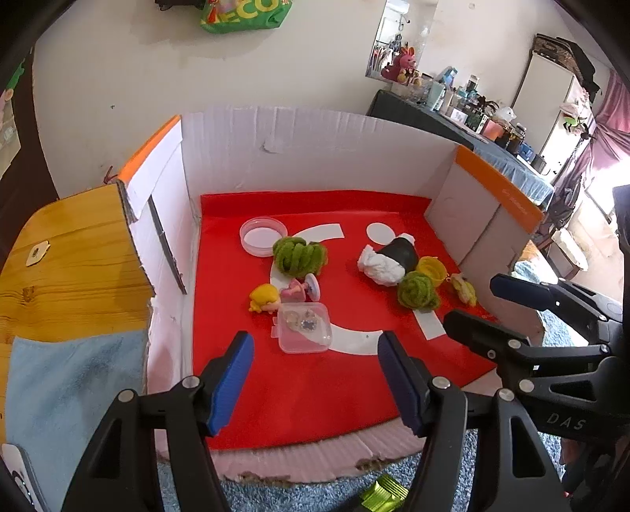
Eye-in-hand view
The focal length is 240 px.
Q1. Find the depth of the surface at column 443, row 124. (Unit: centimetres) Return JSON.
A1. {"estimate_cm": 67.9}

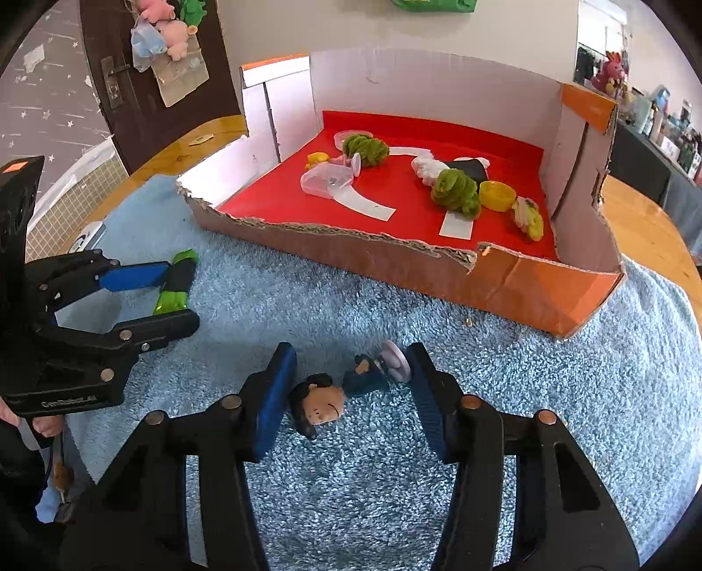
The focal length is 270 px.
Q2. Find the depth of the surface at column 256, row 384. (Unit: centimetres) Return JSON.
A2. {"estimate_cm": 8.4}

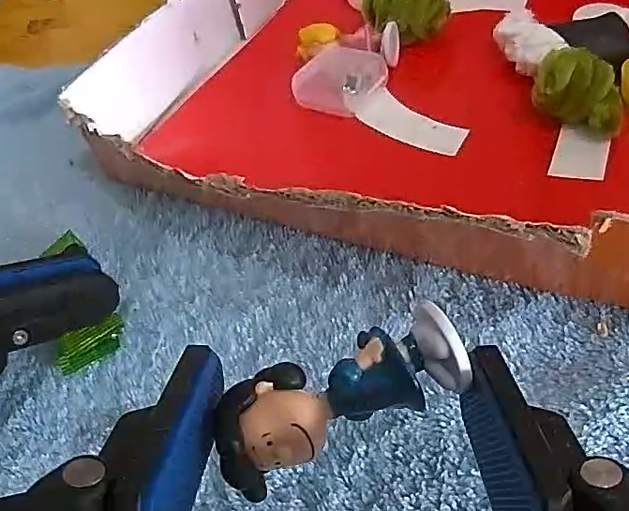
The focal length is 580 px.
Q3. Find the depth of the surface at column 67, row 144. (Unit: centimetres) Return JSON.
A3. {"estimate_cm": 28.2}

